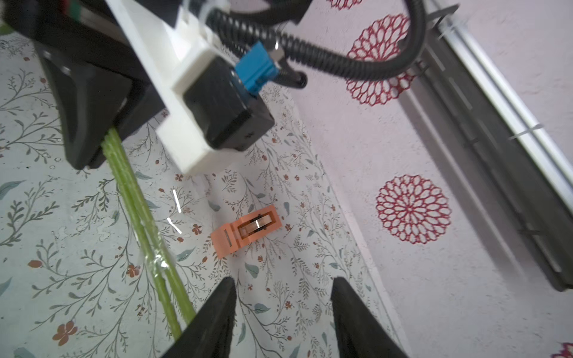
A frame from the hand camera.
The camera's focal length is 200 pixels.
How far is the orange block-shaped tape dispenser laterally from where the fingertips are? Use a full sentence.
Seen from the wrist camera, the orange block-shaped tape dispenser is offset from the fingertips by 82 millimetres left.
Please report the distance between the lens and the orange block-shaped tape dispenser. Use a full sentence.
The camera sees the orange block-shaped tape dispenser at a depth of 353 millimetres.
